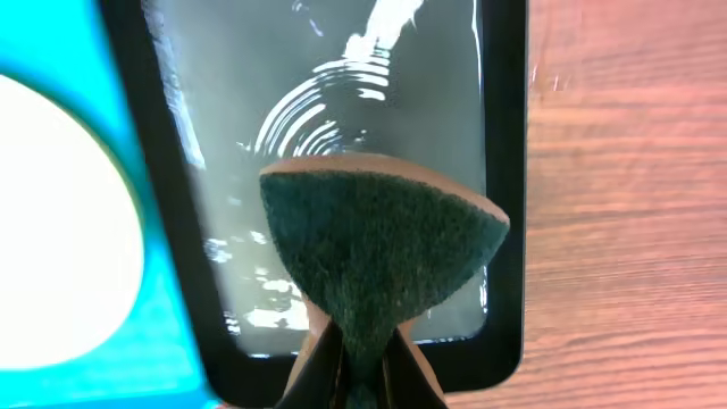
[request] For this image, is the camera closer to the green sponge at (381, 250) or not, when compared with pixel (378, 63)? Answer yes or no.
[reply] yes
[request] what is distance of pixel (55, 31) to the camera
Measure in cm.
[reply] Pixel (55, 31) sits about 19.5 centimeters away.
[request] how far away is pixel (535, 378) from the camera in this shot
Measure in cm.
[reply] 26.9 centimeters from the camera.
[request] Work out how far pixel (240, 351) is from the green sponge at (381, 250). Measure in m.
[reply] About 0.216 meters apart.
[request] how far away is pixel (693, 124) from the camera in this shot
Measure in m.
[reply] 0.213 meters or so.
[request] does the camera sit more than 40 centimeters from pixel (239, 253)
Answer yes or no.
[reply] no
